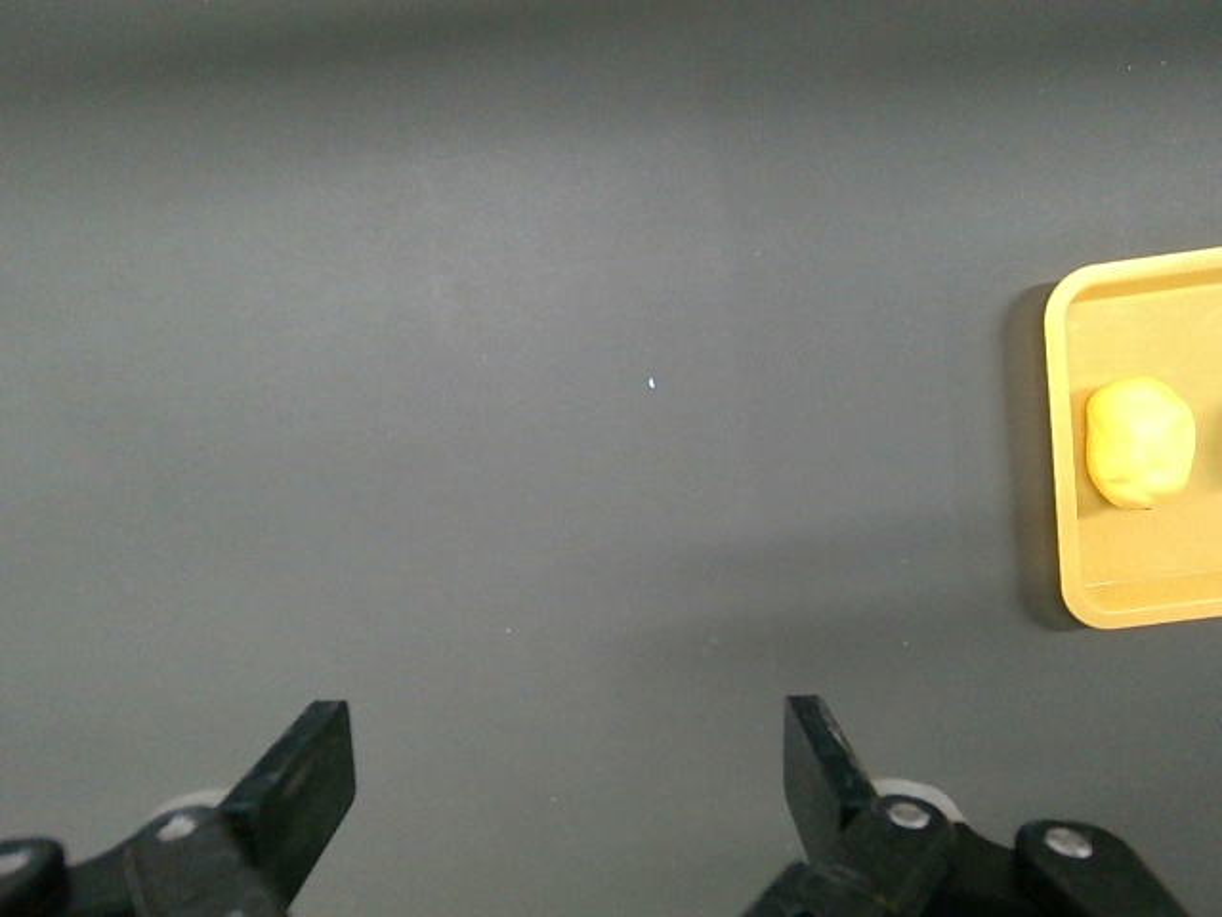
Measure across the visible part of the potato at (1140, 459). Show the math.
Physical size: about 9.3 cm
Edge pixels: (1140, 377), (1140, 509)
Size in pixels = 509 - 377 = 132 px
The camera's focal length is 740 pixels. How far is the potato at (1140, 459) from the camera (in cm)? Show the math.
Depth = focal length * physical size / size in pixels = 740 * 9.3 / 132 = 52.1 cm
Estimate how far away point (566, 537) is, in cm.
56.9
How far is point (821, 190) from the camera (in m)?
0.54
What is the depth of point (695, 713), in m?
0.58
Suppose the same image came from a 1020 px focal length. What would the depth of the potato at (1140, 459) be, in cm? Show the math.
Depth = focal length * physical size / size in pixels = 1020 * 9.3 / 132 = 71.9 cm
